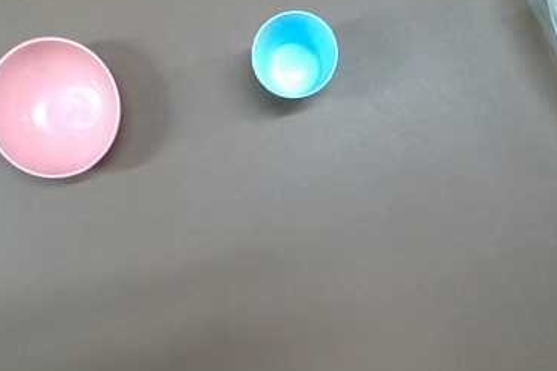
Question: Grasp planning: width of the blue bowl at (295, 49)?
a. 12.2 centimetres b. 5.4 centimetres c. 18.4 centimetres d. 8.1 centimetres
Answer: d

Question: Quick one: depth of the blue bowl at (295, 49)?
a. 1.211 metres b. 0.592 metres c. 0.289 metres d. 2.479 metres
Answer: b

